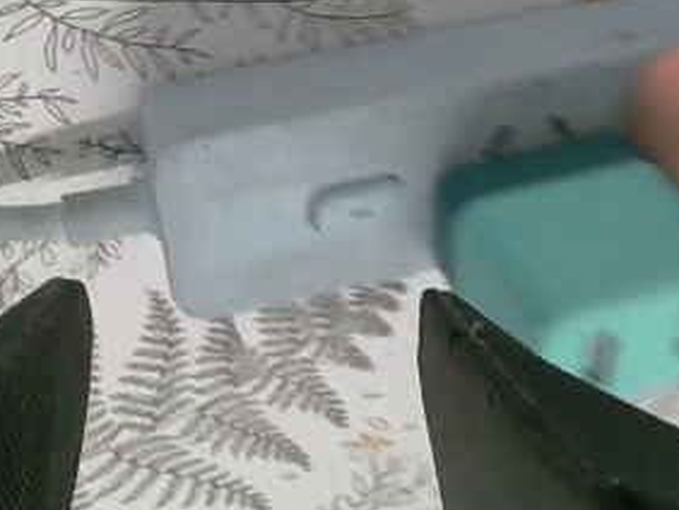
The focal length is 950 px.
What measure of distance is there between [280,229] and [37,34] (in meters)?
0.060

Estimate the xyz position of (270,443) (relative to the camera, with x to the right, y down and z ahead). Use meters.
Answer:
(-0.019, 0.051, 0.263)

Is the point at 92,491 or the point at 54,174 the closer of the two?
the point at 54,174

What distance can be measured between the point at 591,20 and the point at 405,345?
99mm

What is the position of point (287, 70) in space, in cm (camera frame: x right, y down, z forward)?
(-1.0, -3.7, 18.6)

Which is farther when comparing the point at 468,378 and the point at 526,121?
the point at 526,121

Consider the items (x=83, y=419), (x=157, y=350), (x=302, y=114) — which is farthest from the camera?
(x=157, y=350)

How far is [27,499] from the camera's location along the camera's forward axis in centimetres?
11.0

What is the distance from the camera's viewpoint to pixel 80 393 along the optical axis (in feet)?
0.465

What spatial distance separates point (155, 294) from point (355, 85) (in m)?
0.073

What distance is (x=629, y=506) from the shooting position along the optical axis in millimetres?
67

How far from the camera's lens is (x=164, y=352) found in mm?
230

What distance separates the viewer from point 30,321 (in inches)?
4.76

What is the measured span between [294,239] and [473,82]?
45 millimetres

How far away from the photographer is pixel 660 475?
0.078 metres

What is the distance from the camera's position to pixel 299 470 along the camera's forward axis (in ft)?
0.895

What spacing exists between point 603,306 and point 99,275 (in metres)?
0.110

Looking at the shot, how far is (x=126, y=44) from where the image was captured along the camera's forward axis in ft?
0.588

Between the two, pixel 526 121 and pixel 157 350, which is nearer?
pixel 526 121

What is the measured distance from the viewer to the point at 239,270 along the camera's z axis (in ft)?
0.610

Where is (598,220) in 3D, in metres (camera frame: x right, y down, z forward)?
(0.045, -0.006, 0.171)

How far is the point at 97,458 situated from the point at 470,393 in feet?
0.517

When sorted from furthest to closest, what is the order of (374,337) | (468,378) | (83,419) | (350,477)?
(350,477) > (374,337) > (83,419) > (468,378)
